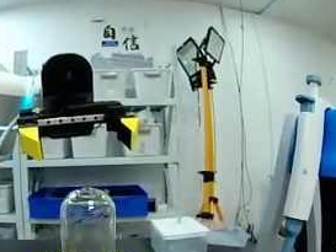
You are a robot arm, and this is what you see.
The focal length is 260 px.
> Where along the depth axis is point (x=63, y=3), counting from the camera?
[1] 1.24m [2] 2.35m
2
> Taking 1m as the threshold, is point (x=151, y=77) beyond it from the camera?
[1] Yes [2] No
1
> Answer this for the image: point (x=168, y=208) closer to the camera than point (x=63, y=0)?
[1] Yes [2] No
1
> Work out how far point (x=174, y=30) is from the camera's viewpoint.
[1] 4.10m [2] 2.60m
2
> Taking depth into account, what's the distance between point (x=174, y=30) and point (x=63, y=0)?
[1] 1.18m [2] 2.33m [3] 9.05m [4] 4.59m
1
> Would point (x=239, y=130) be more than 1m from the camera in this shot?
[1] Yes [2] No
1
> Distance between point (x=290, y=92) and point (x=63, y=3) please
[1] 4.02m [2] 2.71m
2
